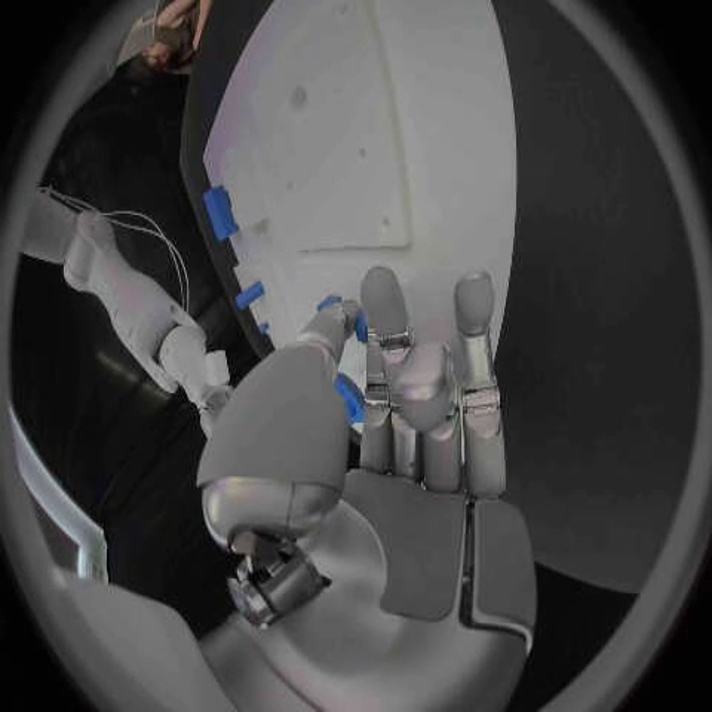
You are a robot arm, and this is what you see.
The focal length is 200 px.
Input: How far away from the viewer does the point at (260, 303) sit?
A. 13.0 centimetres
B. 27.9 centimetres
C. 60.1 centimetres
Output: B
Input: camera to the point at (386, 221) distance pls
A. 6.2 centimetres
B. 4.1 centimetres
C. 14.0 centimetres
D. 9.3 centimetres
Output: D
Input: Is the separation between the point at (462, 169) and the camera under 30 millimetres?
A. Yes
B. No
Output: B
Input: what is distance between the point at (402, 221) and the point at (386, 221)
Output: 1.0 centimetres
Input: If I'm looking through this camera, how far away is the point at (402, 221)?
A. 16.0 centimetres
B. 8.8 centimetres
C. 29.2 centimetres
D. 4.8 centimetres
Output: B
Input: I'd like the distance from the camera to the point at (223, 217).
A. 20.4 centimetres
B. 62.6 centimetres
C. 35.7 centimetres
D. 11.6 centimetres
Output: A
